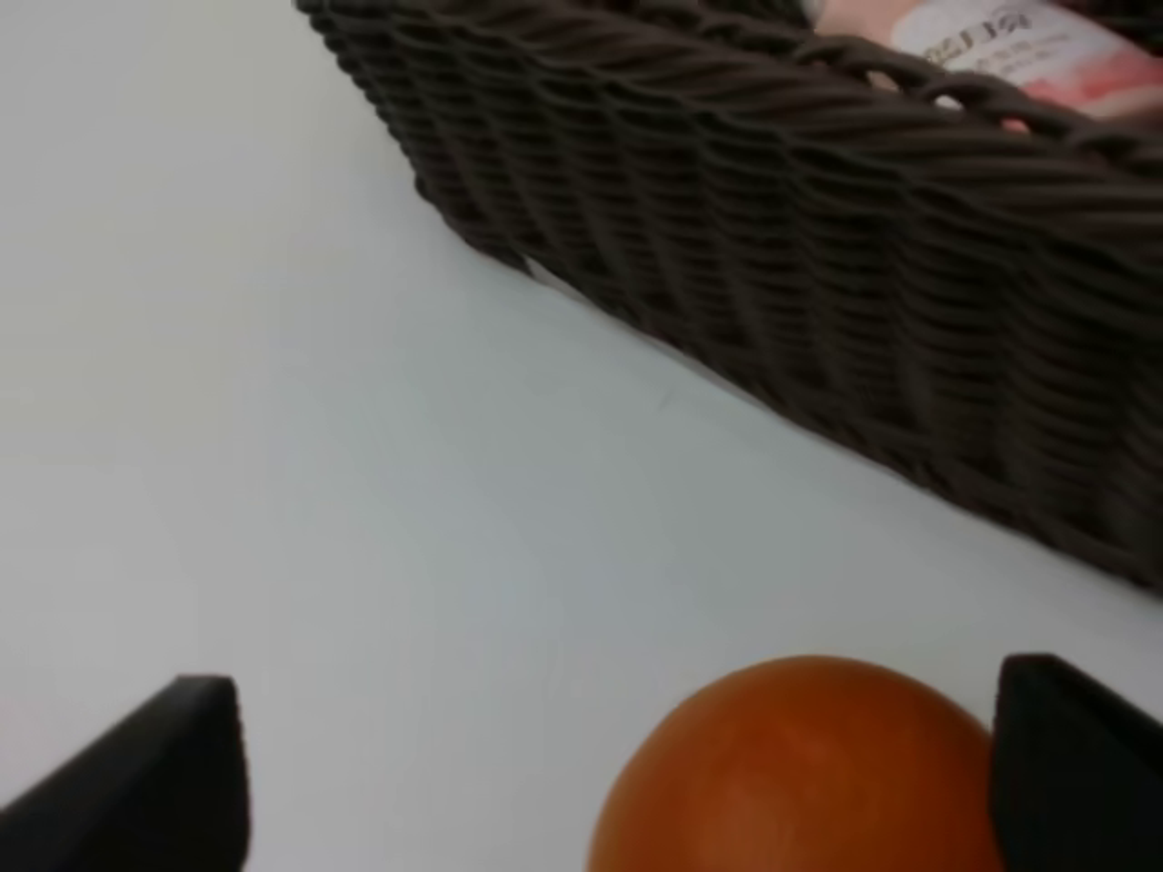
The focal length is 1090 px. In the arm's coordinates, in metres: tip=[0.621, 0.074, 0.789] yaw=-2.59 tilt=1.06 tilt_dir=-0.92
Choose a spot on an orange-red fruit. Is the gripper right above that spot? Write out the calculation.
Orange-red fruit: at (802, 772)
Where the gripper would land: (657, 818)
Gap right in the image: about 0.019 m
Gap up in the image: about 0.002 m
Image right, in the arm's axes = (cos(yaw), sin(yaw)) = (cos(-2.59), sin(-2.59)) = (-0.852, -0.524)
Image up, in the arm's axes = (-sin(yaw), cos(yaw)) = (0.524, -0.852)
Move = gap right * image right + gap up * image up = 0.019 * (-0.852, -0.524) + 0.002 * (0.524, -0.852) = (-0.015, -0.012) m
Target = tip + move = (0.621, 0.074) + (-0.015, -0.012) = (0.606, 0.062) m
Distance to move = sqrt((-0.015)^2 + (-0.012)^2) = 0.019 m
Lined up (within 0.02 m)? 0.019 < 0.02, so yes
